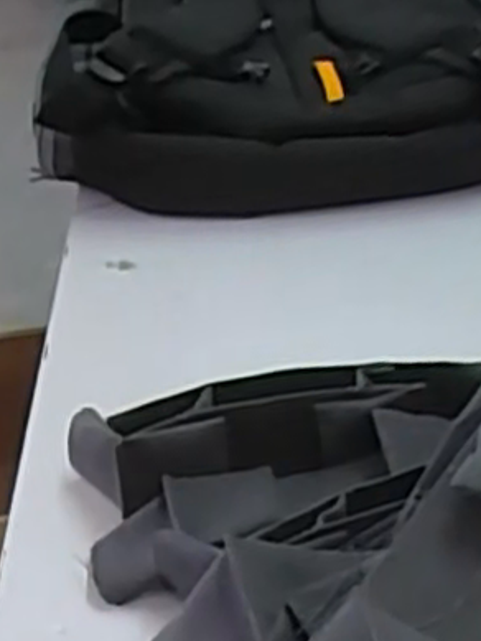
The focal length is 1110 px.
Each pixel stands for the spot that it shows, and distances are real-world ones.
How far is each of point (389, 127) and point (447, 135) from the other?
40 mm

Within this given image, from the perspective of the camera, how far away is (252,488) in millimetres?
505

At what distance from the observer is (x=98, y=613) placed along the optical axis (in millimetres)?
464

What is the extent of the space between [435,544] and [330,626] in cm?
5.1

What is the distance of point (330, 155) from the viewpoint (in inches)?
29.62

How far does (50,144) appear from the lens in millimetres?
760

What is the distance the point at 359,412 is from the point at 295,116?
11.76 inches

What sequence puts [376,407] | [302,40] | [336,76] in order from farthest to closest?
[302,40] → [336,76] → [376,407]

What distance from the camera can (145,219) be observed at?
0.773 meters

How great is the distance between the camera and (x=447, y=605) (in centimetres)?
35.9

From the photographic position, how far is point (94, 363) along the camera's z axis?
0.681 meters

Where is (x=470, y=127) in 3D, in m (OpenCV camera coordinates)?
(0.154, -0.128, 0.759)

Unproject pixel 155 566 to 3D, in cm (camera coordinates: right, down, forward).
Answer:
(-3.5, 10.3, 45.9)

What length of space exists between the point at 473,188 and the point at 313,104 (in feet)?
0.410

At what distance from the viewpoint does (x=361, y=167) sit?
0.760 metres

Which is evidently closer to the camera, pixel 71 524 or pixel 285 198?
pixel 71 524

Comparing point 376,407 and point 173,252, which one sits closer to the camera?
point 376,407

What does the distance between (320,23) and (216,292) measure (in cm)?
28.1

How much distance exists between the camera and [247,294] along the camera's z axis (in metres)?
0.720

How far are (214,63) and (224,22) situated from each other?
0.281ft

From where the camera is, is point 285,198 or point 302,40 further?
point 302,40

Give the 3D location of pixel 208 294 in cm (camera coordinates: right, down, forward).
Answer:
(-2.0, -1.6, 70.6)

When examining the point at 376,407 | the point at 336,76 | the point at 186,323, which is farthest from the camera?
the point at 336,76
